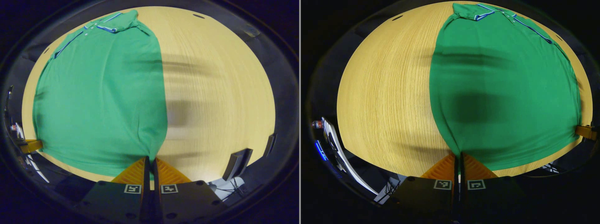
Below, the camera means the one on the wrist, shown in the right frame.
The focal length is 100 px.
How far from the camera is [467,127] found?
0.474ft

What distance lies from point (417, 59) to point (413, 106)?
0.096m

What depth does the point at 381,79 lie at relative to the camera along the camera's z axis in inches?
6.11

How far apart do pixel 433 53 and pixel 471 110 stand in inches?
5.07

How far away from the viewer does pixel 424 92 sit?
0.148m

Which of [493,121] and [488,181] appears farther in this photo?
[493,121]

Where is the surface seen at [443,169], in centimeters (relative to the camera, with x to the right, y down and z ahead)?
(-1.1, 7.5, 9.9)

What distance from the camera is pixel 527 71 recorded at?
130 millimetres

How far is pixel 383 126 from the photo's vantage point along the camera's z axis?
0.158 m

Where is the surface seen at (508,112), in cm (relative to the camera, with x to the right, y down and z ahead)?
(9.1, 0.0, 13.8)

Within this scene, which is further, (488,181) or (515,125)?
(515,125)

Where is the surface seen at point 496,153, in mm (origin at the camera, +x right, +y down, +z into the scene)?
(76, 80, 142)

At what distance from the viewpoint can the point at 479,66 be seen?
0.138 m

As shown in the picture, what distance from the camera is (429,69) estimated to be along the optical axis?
0.478 feet

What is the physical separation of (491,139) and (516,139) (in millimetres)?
48

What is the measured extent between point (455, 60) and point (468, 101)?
0.262 feet

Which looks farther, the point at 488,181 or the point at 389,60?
the point at 389,60

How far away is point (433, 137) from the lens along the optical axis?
0.495ft

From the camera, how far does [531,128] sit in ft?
0.444

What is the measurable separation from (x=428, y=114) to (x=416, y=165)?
0.118m

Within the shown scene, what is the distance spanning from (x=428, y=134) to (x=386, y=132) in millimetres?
89
